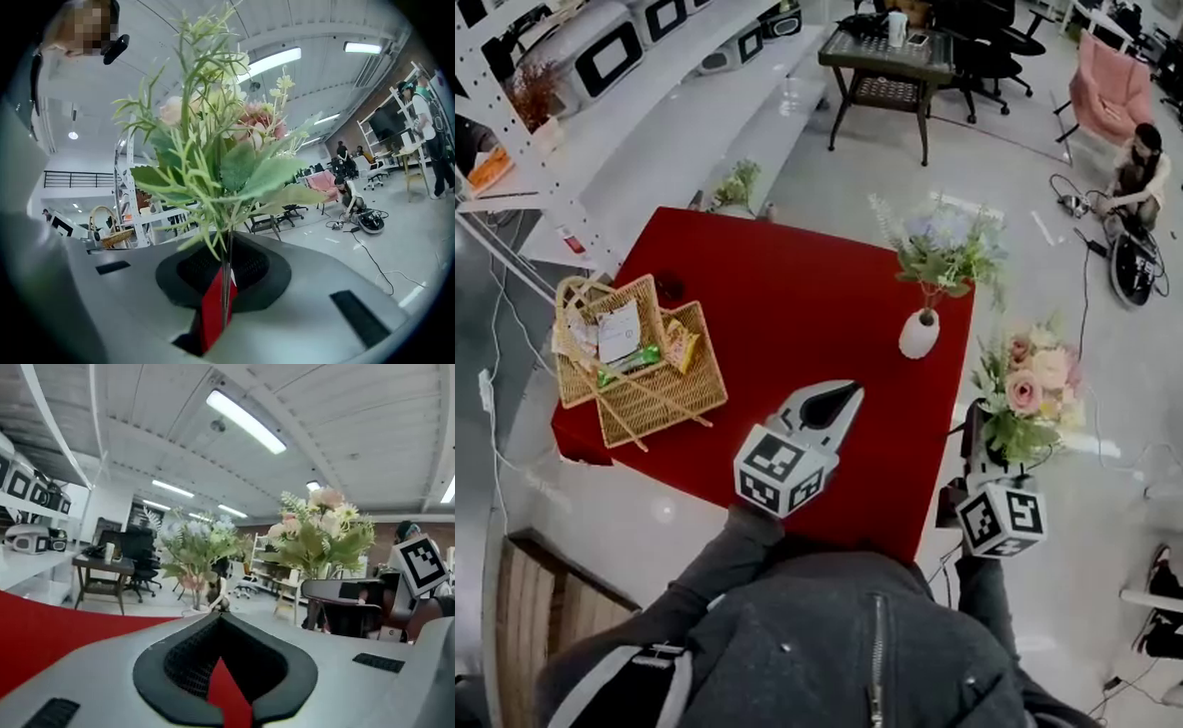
Q: Quick one: depth of the point at x=139, y=571? [m]
A: 2.1 m
Q: Of the point at x=176, y=428 and the point at x=320, y=425, which is a longer way from the camera?
A: the point at x=176, y=428
Q: how far apart the point at x=320, y=425 and the point at x=176, y=428
[m]
A: 2.2 m
